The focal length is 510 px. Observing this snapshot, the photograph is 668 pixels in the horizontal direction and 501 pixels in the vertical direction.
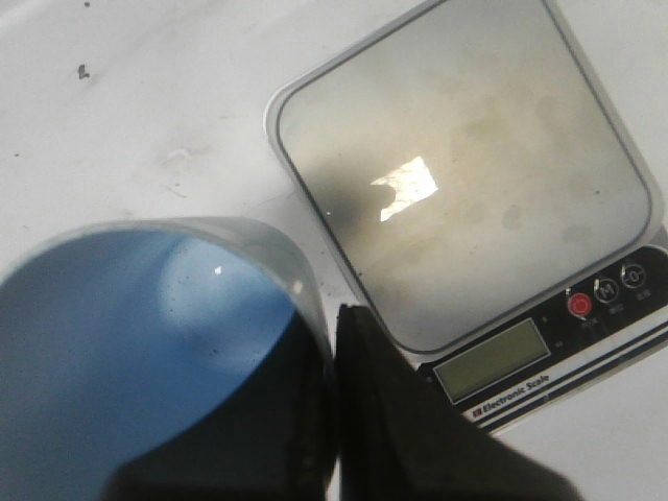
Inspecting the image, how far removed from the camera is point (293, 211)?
276mm

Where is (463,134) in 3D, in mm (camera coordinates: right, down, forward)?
(59, -42, 234)

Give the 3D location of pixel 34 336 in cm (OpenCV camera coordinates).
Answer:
(-7.7, 2.8, 13.3)

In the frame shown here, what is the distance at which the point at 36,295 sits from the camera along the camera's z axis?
0.444 feet

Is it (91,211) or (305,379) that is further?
(91,211)

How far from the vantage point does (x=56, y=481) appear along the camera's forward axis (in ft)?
0.402

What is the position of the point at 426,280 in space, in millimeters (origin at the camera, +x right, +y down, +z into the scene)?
(42, 25, 237)

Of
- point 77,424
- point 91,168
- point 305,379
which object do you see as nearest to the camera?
point 305,379

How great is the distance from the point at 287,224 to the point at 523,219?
11.9 centimetres

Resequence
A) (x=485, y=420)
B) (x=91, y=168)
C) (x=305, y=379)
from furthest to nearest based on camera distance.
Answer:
(x=91, y=168), (x=485, y=420), (x=305, y=379)

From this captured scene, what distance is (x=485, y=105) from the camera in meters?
0.233

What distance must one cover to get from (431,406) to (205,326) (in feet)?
0.432

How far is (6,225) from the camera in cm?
28.4

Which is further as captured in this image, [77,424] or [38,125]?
[38,125]

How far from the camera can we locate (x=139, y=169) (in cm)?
28.0

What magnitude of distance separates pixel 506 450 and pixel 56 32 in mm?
305

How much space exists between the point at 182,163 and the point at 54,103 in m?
0.076

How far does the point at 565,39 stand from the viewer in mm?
232

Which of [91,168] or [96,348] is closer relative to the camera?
[96,348]

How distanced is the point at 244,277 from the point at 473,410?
0.136m

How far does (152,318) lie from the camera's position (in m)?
0.180

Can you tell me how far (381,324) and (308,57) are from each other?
14.3 centimetres

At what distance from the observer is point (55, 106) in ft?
0.920
